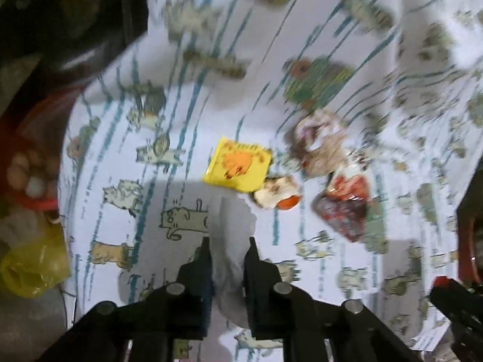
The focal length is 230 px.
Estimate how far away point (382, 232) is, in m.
0.24
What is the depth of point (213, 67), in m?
0.17
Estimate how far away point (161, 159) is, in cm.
23.1
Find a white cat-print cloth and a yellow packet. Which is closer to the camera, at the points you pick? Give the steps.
White cat-print cloth: pixel (271, 25), depth ≈ 13.6 cm
Yellow packet: pixel (237, 166), depth ≈ 23.1 cm
Comparison: 13.6 < 23.1
Closer: white cat-print cloth
